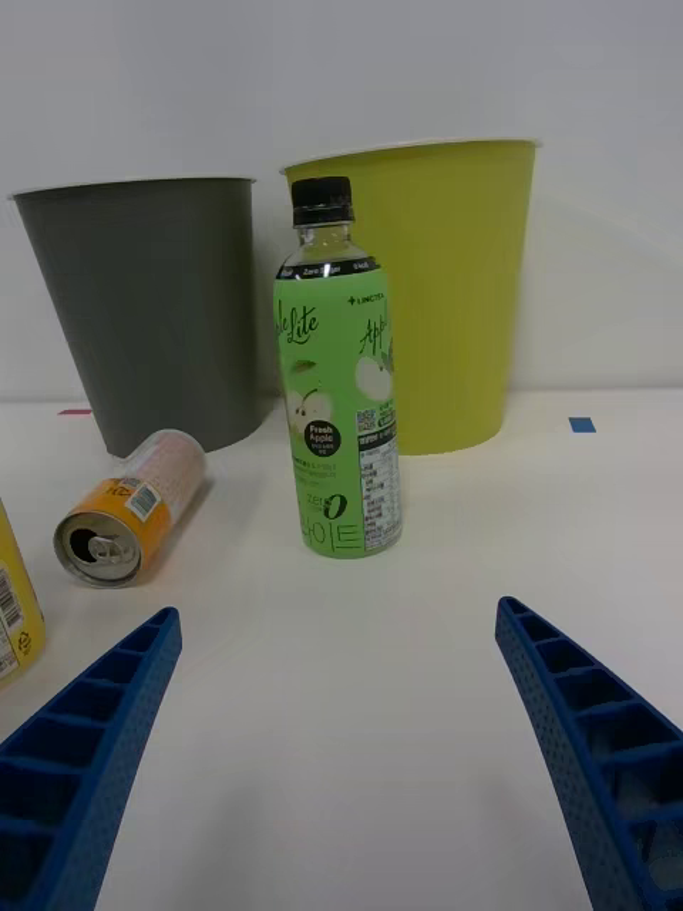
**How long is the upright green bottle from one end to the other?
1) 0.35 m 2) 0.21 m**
2)

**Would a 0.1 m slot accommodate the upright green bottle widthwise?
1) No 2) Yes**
2)

